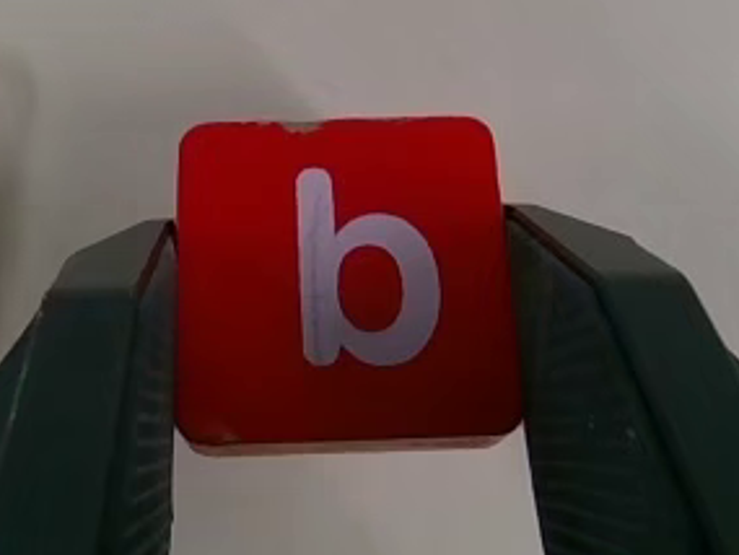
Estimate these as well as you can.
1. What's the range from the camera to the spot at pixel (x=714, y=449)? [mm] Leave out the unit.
66
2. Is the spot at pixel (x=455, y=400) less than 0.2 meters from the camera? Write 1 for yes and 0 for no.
1
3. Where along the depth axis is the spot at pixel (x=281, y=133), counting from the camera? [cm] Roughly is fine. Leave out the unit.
10
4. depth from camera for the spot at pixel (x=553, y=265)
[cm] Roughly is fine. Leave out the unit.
9
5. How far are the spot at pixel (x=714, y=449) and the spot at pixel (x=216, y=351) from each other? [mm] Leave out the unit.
45
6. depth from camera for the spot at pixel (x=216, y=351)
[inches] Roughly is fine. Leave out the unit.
4
